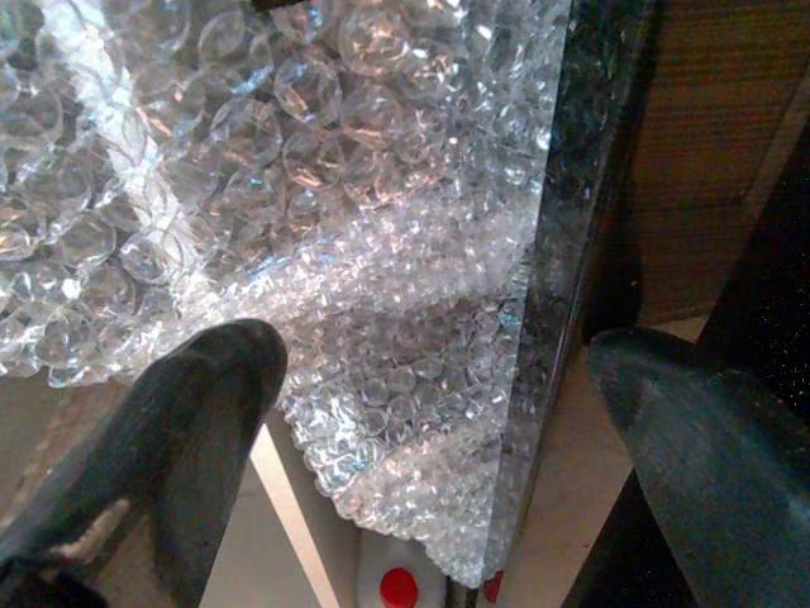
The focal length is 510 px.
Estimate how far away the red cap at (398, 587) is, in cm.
55.1
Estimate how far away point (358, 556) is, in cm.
51.4
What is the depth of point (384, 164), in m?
0.095
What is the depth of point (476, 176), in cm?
9.6
